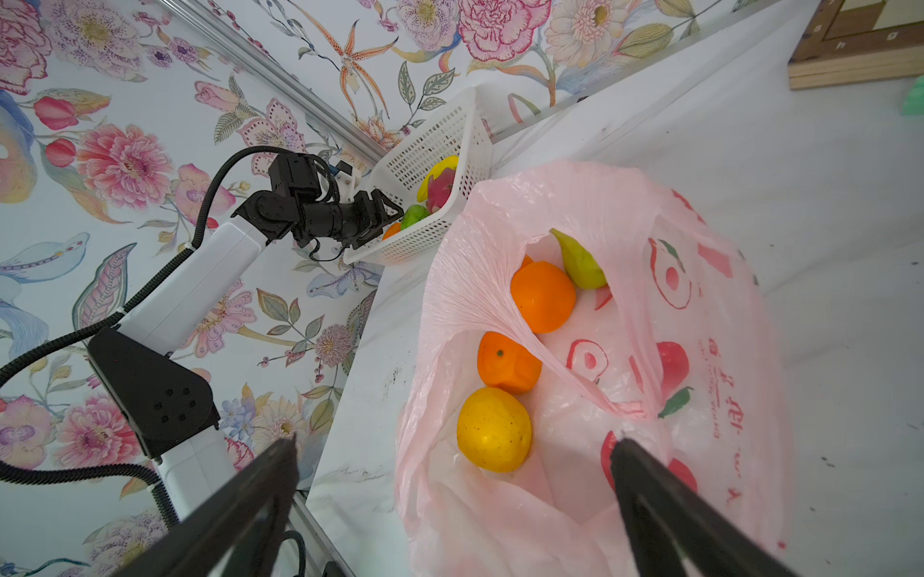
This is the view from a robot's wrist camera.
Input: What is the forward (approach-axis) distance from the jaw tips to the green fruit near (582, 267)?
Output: The green fruit near (582, 267): 24.5 cm.
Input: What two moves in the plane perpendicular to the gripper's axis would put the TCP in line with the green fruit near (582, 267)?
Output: Go 13.4 cm to the right and 5.4 cm down.
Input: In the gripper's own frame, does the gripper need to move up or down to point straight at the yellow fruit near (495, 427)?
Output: Go down.
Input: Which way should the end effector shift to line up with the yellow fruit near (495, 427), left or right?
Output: For the yellow fruit near (495, 427), it's right.
